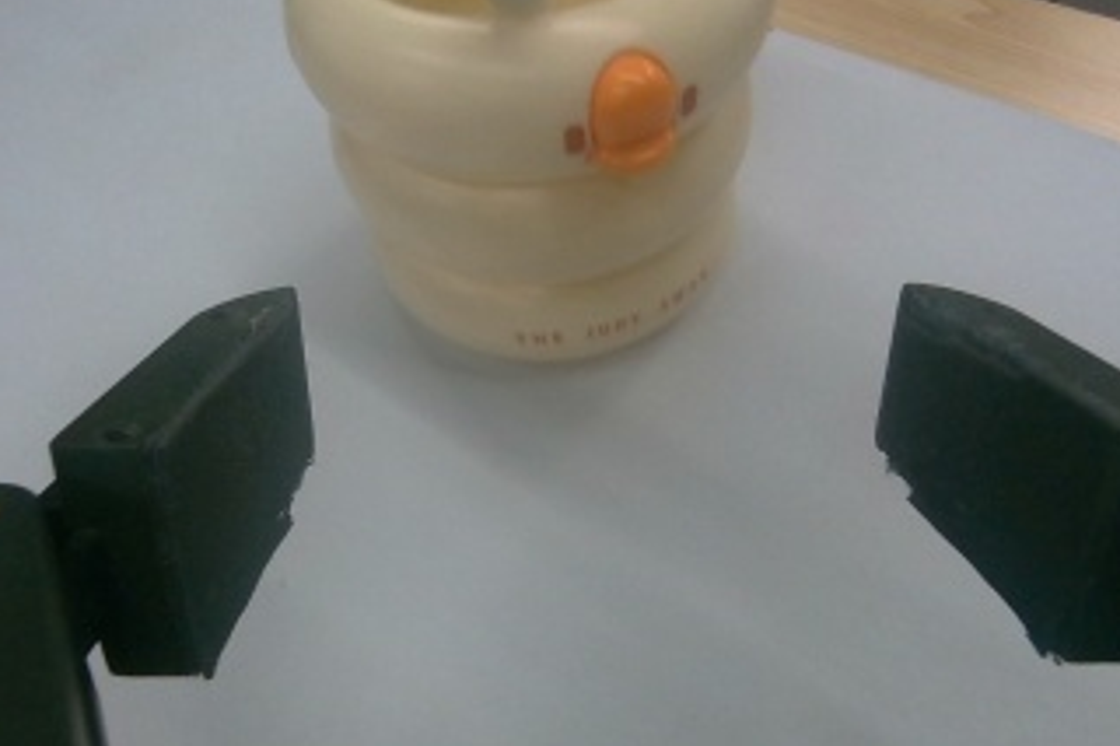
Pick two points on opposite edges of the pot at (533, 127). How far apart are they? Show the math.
Physical size ≈ 9.2 cm
Edges: (334, 140), (747, 140)
Size in the image = 747 - 334 = 413 px
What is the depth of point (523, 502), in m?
0.185
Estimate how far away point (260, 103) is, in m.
0.275
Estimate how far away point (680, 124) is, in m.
0.141
